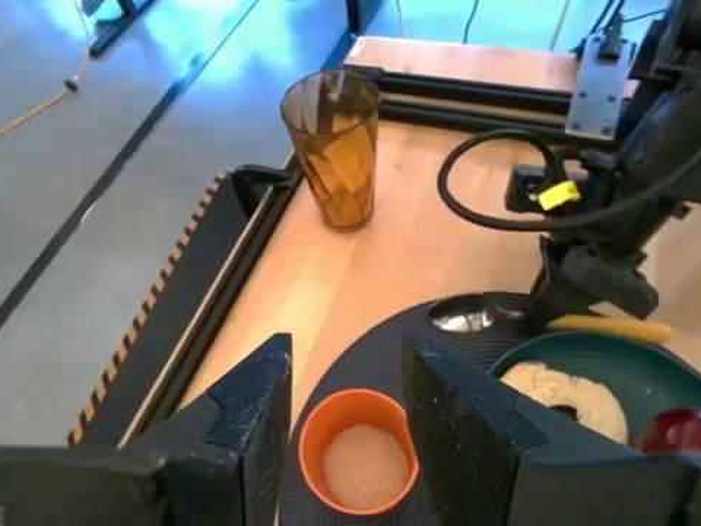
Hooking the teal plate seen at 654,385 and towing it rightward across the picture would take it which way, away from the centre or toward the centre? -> away from the centre
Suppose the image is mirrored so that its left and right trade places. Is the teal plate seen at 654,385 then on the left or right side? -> left
